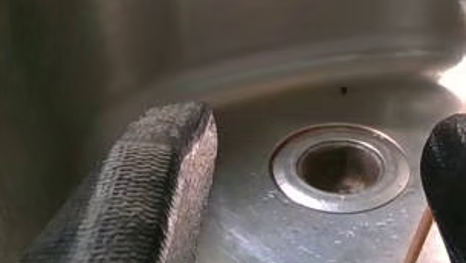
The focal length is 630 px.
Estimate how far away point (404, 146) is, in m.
0.504
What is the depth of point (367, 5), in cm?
57.3
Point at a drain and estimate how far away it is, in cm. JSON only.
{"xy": [332, 167], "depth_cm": 48.8}
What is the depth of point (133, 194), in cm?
7.0
